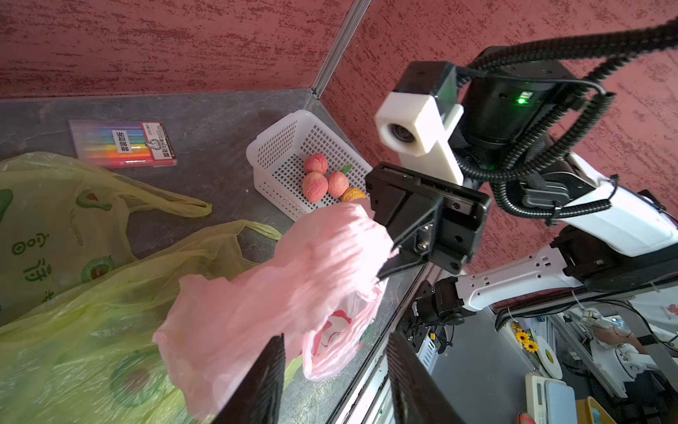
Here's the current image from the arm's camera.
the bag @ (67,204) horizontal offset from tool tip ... left: 37.1 centimeters
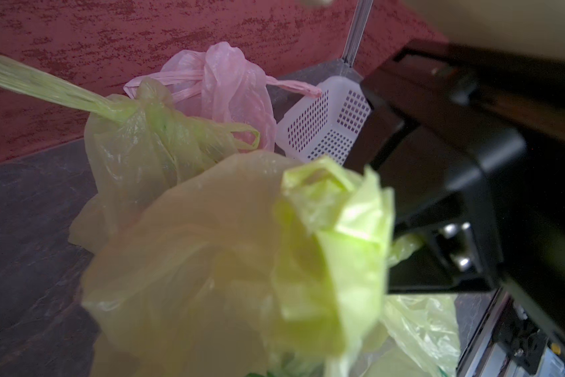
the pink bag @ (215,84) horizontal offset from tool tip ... left: 13.8 centimeters
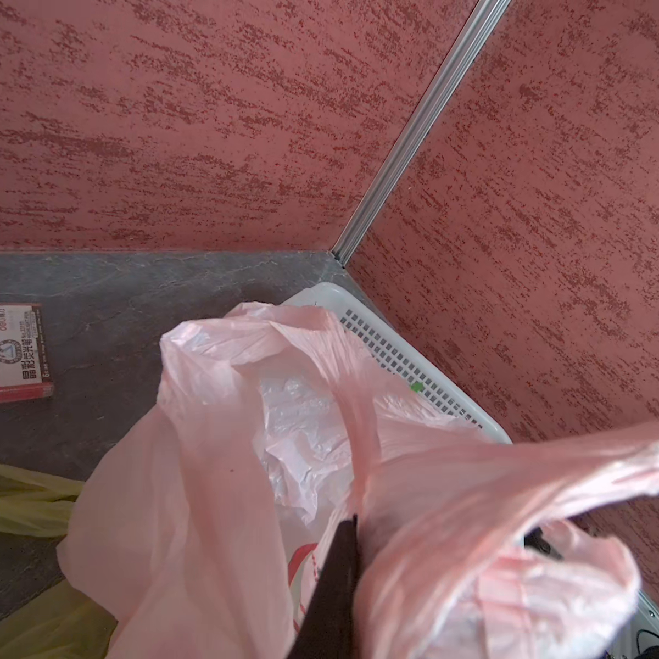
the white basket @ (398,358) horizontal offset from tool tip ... right: 4.5 centimeters
